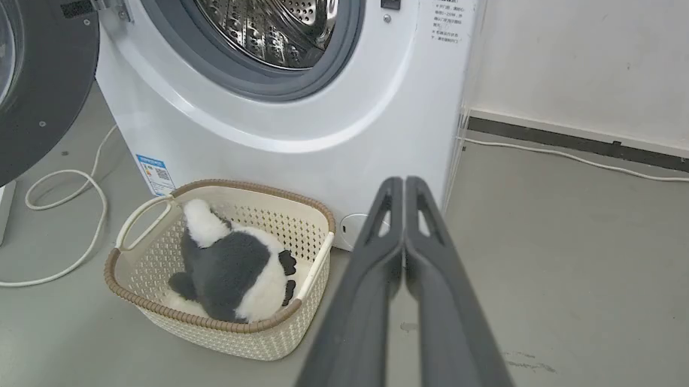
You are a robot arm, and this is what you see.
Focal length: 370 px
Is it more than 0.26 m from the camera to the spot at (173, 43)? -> yes
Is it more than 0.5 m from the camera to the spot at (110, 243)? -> yes
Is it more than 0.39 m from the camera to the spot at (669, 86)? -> yes
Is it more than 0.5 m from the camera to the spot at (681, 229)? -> yes
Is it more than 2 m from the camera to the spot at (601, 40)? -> no
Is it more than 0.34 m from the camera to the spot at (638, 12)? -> yes
